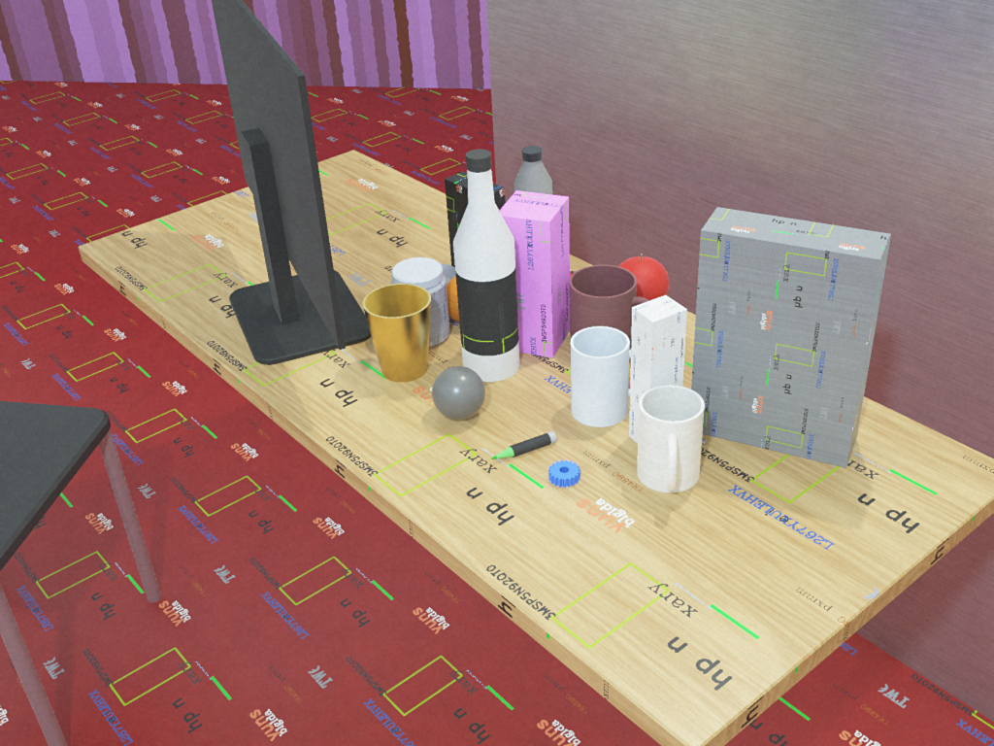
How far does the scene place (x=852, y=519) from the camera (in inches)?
47.11

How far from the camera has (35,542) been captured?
7.934ft

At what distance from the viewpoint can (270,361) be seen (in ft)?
4.92

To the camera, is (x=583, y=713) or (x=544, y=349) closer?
(x=544, y=349)

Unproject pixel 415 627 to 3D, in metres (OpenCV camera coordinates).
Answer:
(-0.158, 0.496, 2.160)

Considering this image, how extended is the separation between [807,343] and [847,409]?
91 mm

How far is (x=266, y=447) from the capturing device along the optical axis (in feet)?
8.73

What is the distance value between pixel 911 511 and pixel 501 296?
0.54m

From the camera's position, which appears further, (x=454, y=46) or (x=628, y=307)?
(x=454, y=46)

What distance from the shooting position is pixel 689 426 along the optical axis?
1200 mm

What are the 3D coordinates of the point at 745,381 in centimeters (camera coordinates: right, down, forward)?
(28.4, 0.9, 126.5)

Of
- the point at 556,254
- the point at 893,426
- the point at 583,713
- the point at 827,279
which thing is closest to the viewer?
the point at 827,279

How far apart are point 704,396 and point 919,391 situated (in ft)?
2.04

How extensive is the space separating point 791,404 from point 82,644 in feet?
5.07

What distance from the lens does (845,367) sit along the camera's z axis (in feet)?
3.93

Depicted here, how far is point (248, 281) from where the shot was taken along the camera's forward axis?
1704 mm

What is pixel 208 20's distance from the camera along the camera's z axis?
4692 mm
